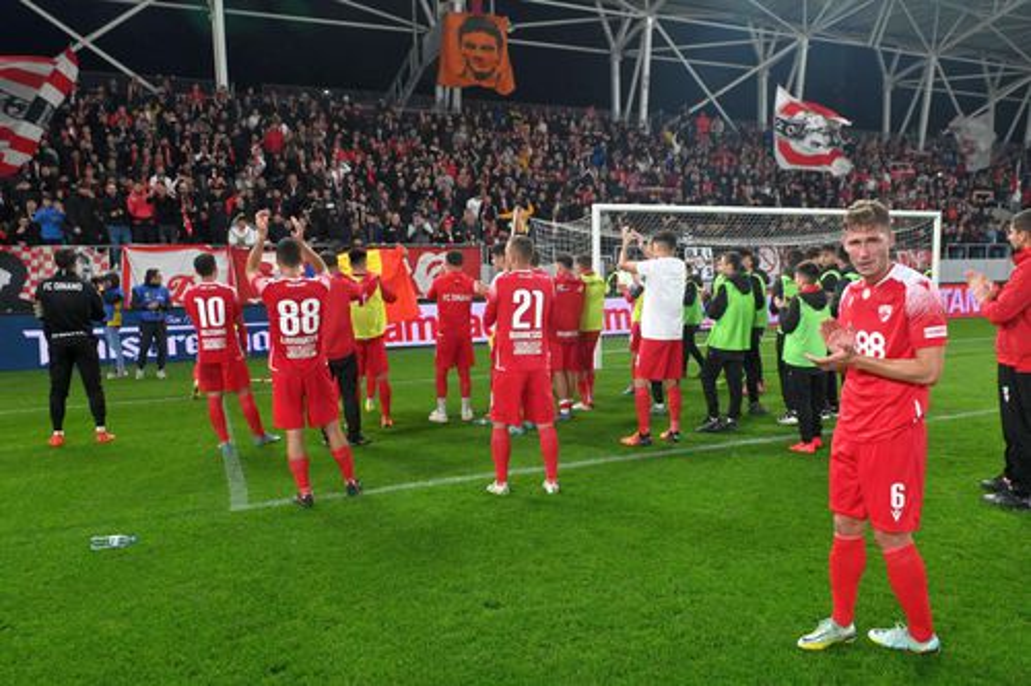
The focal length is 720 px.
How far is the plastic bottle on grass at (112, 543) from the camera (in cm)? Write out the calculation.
Edge pixels: (89, 543), (136, 539)
Physical span: about 35.0 cm
Span in pixels = sqrt((136 - 89)^2 + (543 - 539)^2) = 47 px
Distance from the camera = focal length * physical span / span in pixels = 720 * 35.0 / 47 = 536.2 cm
